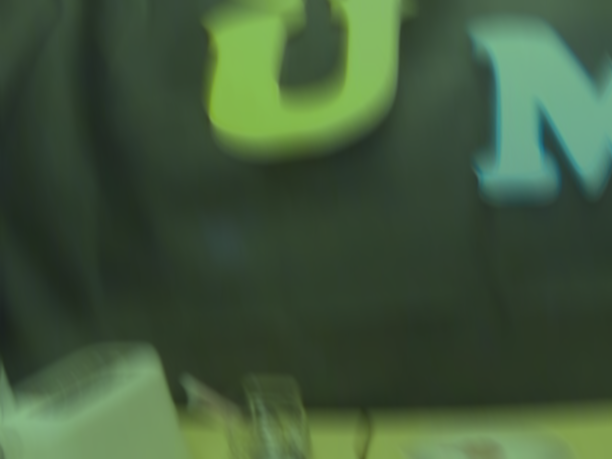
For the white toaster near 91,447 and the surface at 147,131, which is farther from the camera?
the surface at 147,131
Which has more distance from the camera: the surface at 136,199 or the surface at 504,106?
the surface at 136,199
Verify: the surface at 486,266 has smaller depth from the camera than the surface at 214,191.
yes
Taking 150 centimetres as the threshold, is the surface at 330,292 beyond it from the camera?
no
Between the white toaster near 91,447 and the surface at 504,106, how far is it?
about 73.4 centimetres
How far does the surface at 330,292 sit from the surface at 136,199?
about 40.5 centimetres
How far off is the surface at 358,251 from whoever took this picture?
about 70.9 centimetres
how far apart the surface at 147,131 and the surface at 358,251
about 47.2 centimetres
